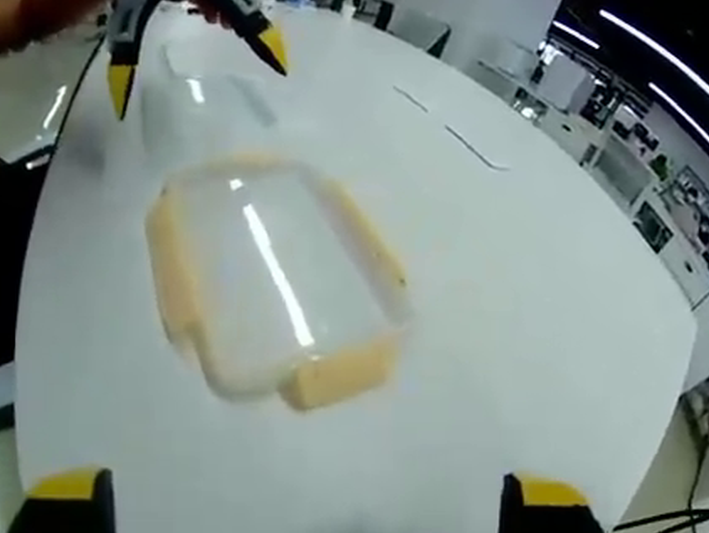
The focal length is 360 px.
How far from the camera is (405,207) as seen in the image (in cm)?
33.9

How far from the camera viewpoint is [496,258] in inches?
13.29

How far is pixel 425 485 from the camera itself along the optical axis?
167 millimetres

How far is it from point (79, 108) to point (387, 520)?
540 mm

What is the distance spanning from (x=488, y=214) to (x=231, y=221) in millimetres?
287

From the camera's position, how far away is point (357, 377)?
0.196m

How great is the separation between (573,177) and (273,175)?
767 millimetres

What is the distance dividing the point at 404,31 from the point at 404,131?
1.816m

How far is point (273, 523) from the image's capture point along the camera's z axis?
130mm

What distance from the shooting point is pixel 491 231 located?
371 mm

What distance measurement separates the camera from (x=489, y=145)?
0.599m

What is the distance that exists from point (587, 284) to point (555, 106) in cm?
238.0

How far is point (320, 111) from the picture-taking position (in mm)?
447

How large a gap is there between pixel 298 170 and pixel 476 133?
44.0 centimetres

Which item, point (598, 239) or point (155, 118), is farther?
point (598, 239)

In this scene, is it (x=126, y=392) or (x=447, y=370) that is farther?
(x=447, y=370)

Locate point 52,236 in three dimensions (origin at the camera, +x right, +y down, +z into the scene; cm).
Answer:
(-22.0, -3.4, 19.4)

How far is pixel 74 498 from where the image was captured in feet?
0.180

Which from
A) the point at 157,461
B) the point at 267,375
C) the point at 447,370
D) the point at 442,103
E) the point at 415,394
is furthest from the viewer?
the point at 442,103

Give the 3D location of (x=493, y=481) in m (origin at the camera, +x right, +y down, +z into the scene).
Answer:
(0.092, 0.127, 0.179)

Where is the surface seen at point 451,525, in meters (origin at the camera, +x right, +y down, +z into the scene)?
(0.060, 0.139, 0.154)

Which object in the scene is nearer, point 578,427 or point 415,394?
point 415,394

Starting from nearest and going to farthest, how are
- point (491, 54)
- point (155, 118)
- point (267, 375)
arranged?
1. point (267, 375)
2. point (155, 118)
3. point (491, 54)
